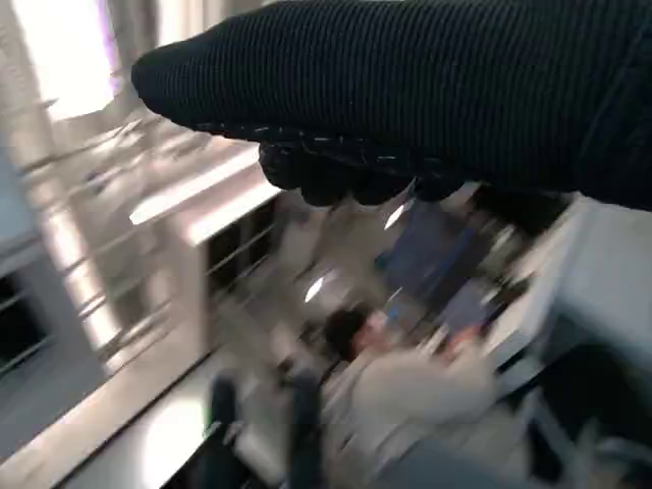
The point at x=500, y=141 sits 5.6 cm from the camera.
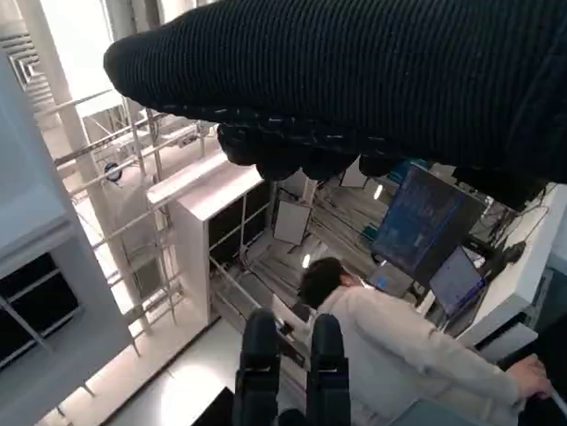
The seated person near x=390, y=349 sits 96.7 cm from the camera.
